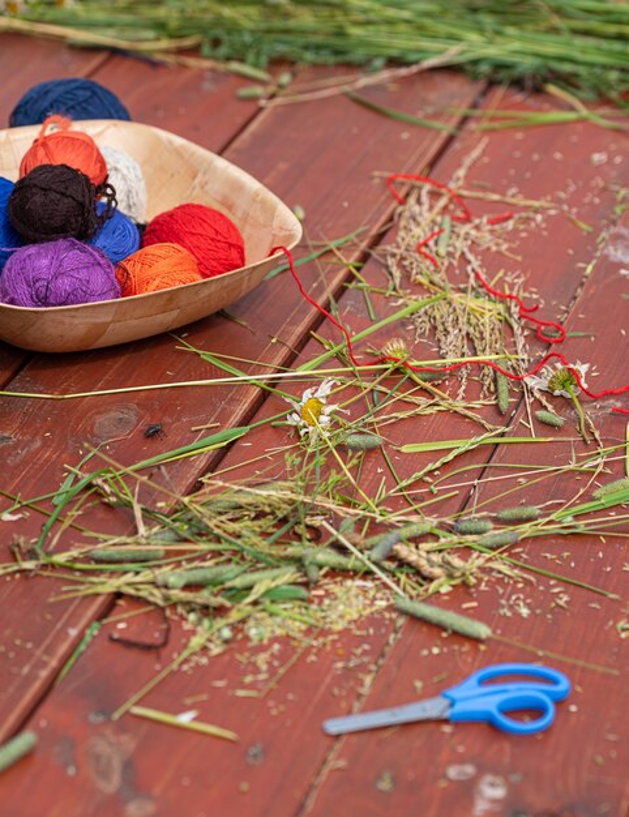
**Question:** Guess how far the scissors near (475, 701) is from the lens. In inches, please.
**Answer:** 37.1 in

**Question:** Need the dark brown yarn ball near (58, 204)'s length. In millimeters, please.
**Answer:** 69 mm

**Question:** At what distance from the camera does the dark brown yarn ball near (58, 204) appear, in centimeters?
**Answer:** 112.7 cm

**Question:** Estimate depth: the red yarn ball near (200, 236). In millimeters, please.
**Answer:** 1168 mm

